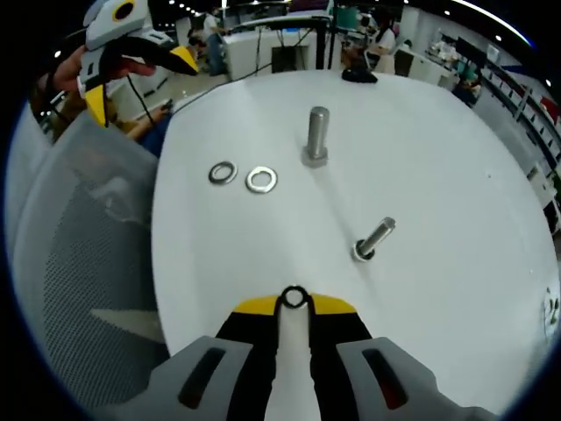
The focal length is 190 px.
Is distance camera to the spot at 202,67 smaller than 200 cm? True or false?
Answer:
False.
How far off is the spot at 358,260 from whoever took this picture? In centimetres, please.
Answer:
Around 15.2 cm.
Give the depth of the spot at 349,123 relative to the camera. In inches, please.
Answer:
Around 10.1 in.
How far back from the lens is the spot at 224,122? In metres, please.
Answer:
Around 0.269 m.
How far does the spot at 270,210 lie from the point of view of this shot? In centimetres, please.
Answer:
Around 18.2 cm.
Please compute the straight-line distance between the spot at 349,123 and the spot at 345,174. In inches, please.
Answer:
Around 4.6 in.
